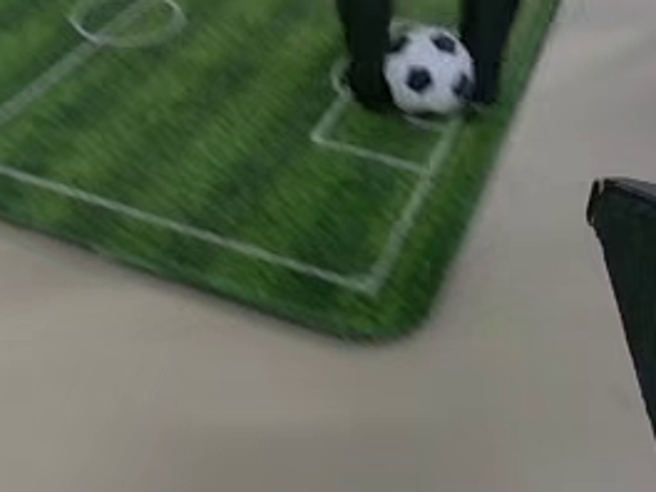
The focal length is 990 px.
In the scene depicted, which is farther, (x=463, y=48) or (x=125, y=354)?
(x=463, y=48)

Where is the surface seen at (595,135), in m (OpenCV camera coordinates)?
(0.067, -0.029, 0.258)

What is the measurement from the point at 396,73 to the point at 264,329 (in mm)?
90

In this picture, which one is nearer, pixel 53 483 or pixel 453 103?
pixel 53 483

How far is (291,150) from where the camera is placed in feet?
0.783

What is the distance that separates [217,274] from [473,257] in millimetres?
55

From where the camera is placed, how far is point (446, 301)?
202 millimetres

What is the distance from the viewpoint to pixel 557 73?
28.4cm

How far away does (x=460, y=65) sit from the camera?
0.253 meters

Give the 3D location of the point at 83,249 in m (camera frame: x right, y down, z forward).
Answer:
(-0.052, 0.001, 0.205)

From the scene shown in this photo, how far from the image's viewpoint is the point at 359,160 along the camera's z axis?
0.237 m

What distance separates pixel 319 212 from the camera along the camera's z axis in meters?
0.220

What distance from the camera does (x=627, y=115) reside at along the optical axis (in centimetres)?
26.7

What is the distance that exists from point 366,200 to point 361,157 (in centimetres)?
1.7

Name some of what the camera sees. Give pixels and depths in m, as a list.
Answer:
- ball [431,70]: 0.251 m

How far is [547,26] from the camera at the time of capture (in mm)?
307

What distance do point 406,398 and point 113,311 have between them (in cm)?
5.8
